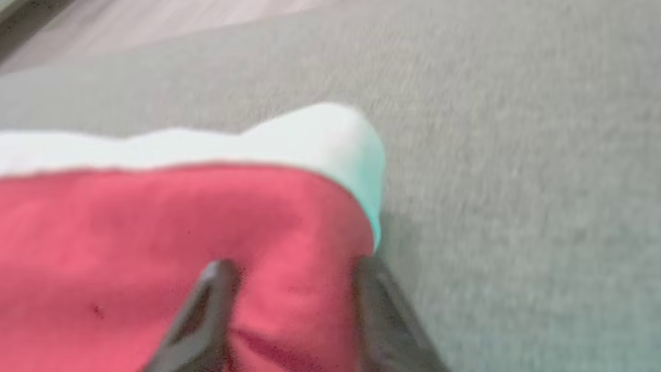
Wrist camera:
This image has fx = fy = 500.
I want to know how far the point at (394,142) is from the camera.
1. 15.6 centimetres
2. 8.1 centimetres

1.

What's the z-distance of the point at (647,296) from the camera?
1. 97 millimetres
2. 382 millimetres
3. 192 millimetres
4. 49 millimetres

1.

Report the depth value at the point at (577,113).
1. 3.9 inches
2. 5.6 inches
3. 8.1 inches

2.

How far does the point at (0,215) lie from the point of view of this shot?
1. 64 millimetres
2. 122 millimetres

2.

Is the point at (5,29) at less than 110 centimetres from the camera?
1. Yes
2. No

2.

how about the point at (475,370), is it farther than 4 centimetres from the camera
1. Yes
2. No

1.

